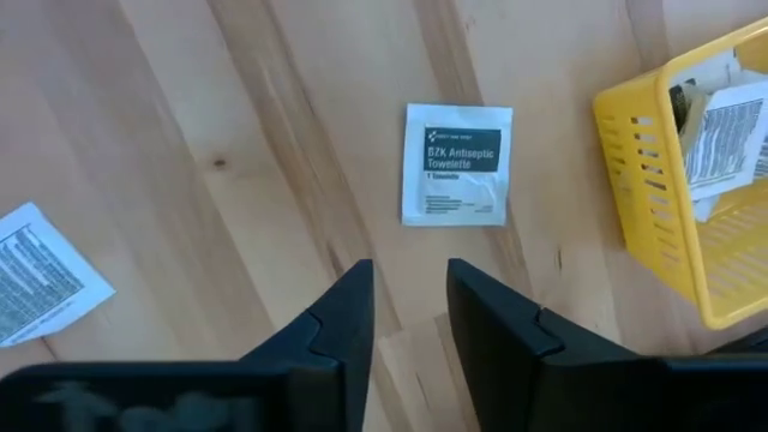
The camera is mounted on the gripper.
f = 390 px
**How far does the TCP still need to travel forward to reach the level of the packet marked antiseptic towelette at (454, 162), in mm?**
86 mm

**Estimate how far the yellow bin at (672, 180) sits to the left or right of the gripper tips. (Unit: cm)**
right: 10.1 cm

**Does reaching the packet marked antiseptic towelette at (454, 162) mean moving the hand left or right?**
right

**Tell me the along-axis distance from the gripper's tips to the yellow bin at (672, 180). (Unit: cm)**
4.8 cm

